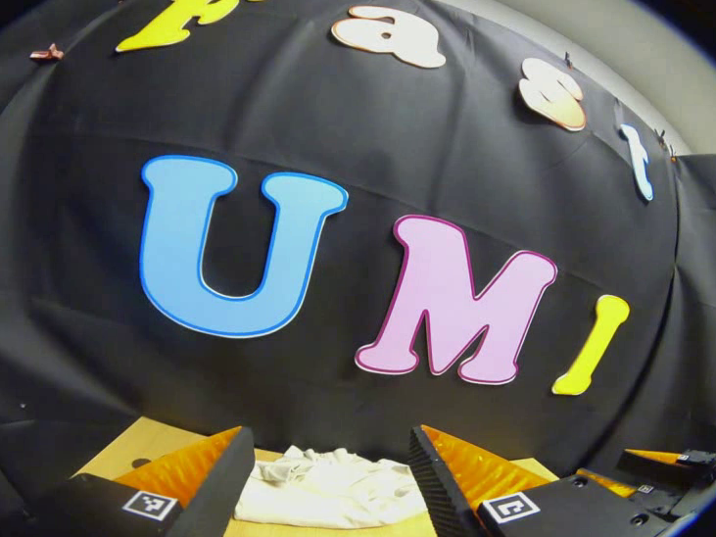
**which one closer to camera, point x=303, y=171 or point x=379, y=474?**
point x=303, y=171

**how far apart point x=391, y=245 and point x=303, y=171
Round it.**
7 inches

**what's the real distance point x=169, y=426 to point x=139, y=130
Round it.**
27 inches

